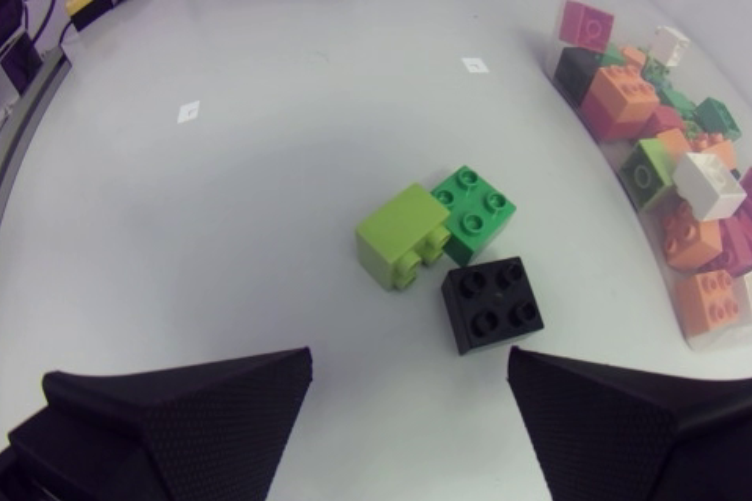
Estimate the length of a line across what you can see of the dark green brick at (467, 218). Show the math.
Real size ≈ 3.2 cm
Edges: (433, 189), (491, 239)
Size in pixels = √((491 - 433)² + (239 - 189)²) = 77 px
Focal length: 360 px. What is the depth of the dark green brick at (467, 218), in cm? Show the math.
Distance from the camera = focal length × real size / size in pixels = 360 × 3.2 / 77 = 15.0 cm
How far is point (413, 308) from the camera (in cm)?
14.9
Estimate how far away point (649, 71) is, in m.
0.13
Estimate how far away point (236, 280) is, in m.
0.15
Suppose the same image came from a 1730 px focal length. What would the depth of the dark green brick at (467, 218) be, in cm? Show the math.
Distance from the camera = focal length × real size / size in pixels = 1730 × 3.2 / 77 = 71.9 cm
